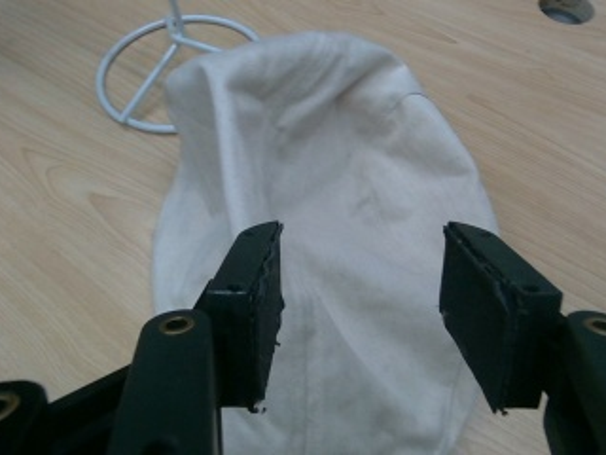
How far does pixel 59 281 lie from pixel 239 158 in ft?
0.499

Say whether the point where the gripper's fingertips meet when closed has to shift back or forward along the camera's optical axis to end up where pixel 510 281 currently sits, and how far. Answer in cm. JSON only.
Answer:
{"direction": "back", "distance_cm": 4.1}

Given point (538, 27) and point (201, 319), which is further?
point (538, 27)

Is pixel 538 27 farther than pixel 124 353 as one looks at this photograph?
Yes

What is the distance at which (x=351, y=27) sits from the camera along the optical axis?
35.9 centimetres

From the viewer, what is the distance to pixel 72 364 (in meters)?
0.230

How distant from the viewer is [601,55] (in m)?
0.331

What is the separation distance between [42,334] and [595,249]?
33.4cm

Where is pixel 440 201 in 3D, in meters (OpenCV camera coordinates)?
(0.081, -0.015, 0.237)

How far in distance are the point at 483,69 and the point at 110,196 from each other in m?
0.301

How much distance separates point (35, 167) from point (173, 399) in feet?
1.000

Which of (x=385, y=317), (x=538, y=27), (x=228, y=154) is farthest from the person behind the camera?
(x=538, y=27)

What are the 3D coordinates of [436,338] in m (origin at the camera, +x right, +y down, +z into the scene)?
(0.067, 0.056, 0.203)

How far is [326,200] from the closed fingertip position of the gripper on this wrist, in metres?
0.134

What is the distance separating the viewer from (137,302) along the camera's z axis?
0.805ft

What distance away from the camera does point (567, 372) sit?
0.061 metres

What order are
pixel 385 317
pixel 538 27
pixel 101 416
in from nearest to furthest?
pixel 101 416 → pixel 385 317 → pixel 538 27

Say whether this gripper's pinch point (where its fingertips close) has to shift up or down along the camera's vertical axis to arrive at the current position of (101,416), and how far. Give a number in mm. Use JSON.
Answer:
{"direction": "down", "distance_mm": 23}

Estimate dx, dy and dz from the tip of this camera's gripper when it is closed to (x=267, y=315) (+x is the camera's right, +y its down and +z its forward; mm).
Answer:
(-22, 11, -28)

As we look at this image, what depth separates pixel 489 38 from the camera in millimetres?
346

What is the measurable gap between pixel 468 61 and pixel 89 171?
30.5 centimetres

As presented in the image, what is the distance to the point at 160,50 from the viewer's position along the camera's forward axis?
1.164 feet

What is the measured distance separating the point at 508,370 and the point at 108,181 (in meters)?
0.283

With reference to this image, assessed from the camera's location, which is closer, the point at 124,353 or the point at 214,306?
the point at 214,306

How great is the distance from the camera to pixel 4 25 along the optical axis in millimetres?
380

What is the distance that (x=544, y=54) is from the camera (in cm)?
33.4

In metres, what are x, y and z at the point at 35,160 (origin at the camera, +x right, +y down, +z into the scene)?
(-0.189, -0.048, 0.302)
